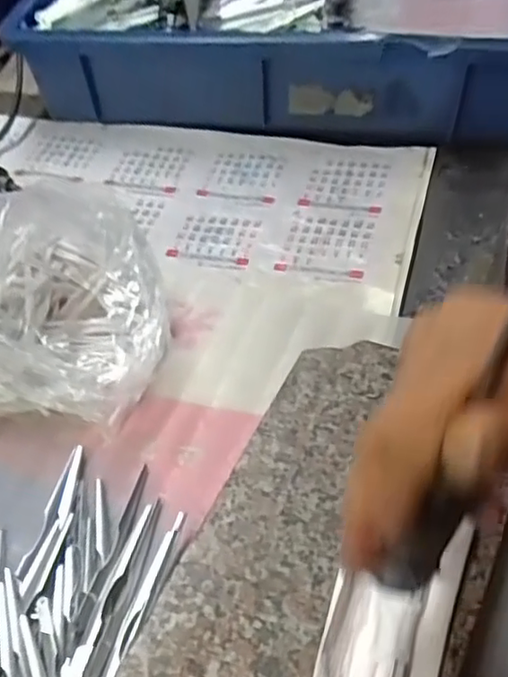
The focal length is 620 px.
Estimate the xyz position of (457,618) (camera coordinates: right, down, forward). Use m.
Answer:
(0.088, 0.121, 0.250)

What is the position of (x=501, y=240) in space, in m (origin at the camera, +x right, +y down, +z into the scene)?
(0.168, -0.059, 0.464)

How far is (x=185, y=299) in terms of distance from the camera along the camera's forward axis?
44.8cm

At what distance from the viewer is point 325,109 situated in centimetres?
55.1

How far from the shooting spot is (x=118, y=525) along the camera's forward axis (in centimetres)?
32.1

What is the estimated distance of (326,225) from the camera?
0.49 m

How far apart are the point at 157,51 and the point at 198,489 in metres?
0.36

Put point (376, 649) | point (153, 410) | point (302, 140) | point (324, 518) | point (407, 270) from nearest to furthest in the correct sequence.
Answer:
point (376, 649) < point (324, 518) < point (153, 410) < point (407, 270) < point (302, 140)

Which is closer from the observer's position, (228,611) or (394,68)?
(228,611)

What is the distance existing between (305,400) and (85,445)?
13.3 centimetres

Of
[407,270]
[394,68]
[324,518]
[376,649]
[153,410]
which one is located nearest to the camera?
[376,649]

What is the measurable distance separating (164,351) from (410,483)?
0.741 ft

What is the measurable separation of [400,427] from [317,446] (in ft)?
0.50

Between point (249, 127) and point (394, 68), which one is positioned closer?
point (394, 68)

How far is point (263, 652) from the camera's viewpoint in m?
0.24

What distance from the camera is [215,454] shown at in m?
0.36

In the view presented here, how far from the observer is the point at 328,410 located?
1.099 feet

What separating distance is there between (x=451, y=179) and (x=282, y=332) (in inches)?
7.92

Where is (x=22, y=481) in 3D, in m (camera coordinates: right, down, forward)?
(-0.136, 0.085, 0.346)

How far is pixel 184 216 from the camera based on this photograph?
20.22 inches

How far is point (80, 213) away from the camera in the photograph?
419 mm

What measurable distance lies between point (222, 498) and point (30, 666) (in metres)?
0.12

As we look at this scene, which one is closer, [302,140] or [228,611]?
[228,611]
